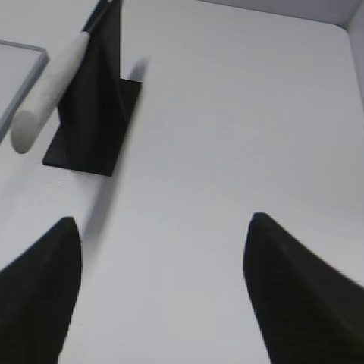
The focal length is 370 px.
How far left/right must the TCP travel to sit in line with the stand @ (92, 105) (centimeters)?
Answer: Just about 6.9 centimeters left.
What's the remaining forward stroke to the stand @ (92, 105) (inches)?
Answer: Looks like 10.6 inches.
